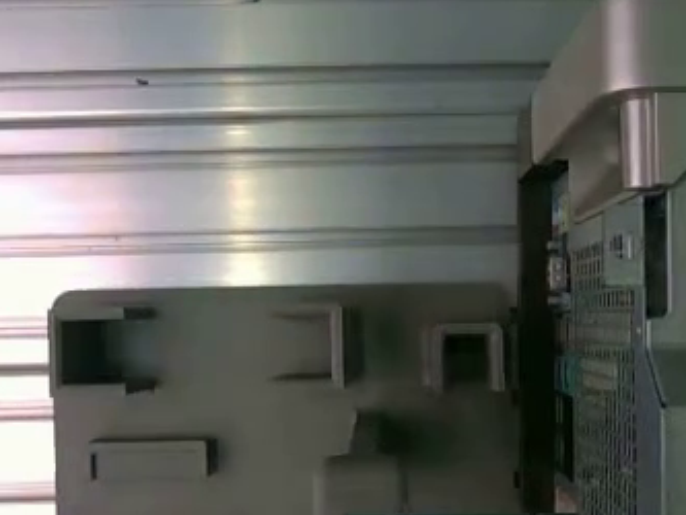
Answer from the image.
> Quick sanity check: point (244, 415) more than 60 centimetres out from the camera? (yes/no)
no
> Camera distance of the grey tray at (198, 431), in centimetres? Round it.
About 39 centimetres.
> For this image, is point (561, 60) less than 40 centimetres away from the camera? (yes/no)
yes
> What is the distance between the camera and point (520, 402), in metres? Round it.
It's roughly 0.37 metres from the lens.
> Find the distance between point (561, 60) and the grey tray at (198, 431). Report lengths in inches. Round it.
Straight line: 9 inches.
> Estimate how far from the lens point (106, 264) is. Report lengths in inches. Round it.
I'd estimate 16 inches.
